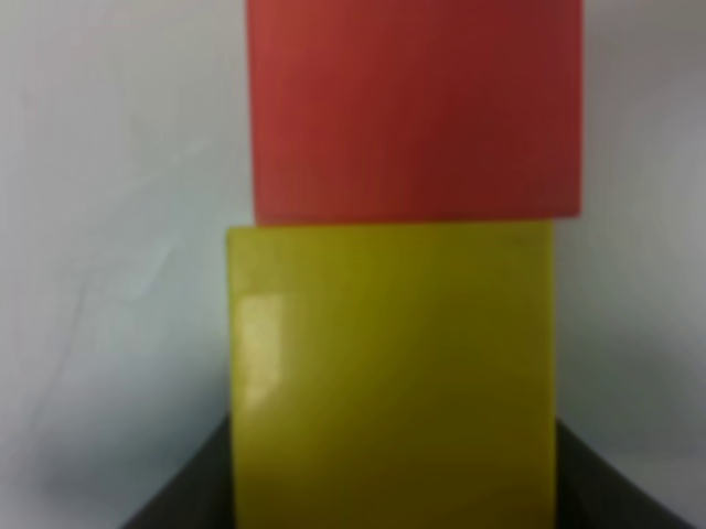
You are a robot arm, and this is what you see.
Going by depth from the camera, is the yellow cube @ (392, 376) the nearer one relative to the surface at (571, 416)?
Yes

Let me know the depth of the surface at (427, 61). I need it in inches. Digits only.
3.5

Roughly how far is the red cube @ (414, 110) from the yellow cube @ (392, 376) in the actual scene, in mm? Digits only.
36

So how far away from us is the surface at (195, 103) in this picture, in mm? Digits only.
112

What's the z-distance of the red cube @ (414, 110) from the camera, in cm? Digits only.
9.0

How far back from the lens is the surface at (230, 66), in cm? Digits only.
11.2

